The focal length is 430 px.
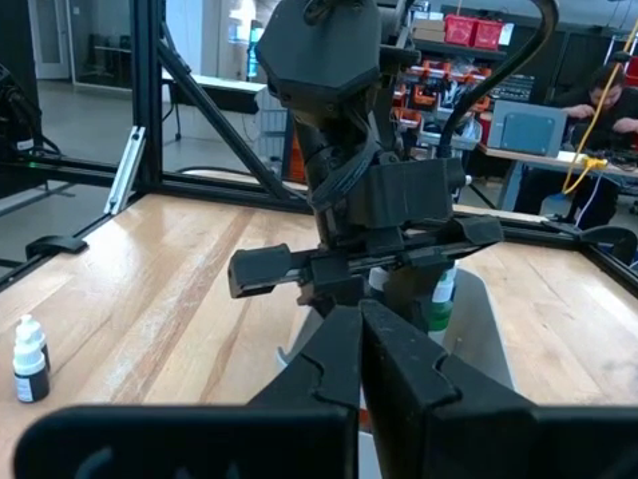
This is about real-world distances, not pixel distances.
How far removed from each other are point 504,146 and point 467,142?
185mm

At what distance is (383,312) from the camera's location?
0.097 m

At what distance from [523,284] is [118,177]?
591 mm

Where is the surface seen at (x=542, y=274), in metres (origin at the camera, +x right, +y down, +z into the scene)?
(0.313, 0.050, 0.610)

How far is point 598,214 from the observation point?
226.0 cm

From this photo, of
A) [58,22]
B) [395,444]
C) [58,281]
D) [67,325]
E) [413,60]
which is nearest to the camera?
[395,444]

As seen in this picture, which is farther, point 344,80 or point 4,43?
point 4,43

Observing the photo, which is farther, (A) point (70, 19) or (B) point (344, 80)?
(A) point (70, 19)

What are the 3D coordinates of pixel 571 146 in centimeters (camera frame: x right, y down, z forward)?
(132.1, -48.6, 227.1)

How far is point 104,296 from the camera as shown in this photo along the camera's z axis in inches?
16.68

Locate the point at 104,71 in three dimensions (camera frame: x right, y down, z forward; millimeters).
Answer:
(-2274, -1782, 4585)

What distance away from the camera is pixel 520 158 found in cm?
213.1

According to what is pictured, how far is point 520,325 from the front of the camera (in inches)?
18.68

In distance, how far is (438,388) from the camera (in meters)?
0.063

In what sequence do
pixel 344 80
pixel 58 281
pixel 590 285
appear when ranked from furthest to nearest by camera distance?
1. pixel 590 285
2. pixel 58 281
3. pixel 344 80

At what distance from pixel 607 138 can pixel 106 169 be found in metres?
2.427

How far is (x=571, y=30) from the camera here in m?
3.737

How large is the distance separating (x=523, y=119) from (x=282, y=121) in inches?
51.23

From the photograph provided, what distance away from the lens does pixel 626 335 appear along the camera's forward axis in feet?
1.581

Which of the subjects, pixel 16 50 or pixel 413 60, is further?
pixel 16 50

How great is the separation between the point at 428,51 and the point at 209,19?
2.837 meters

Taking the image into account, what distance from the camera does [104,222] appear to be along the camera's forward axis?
1.923 feet

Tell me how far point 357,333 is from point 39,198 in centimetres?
320.4
